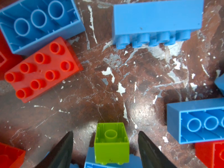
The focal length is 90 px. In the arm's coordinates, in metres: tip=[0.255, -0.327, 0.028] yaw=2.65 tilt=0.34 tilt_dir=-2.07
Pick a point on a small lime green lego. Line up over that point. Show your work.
Small lime green lego: at (111, 145)
Going straight down, the gripper lands at: (104, 138)
Error right in the picture ~ 0.006 m
Error up in the picture ~ 0.000 m
Picture right, in the arm's axes = (cos(yaw), sin(yaw)) = (cos(2.65), sin(2.65)) = (-0.882, 0.472)
Picture up, in the arm's axes = (-sin(yaw), cos(yaw)) = (-0.472, -0.882)
Move = error right * picture right + error up * picture up = 0.006 * (-0.882, 0.472) + 0.000 * (-0.472, -0.882) = (-0.005, 0.003) m
Target = tip + move = (0.255, -0.327) + (-0.005, 0.003) = (0.250, -0.324) m
Distance to move = sqrt((-0.005)**2 + 0.003**2) = 0.006 m
Lined up already (within 0.02 m)? 0.006 < 0.02, so yes
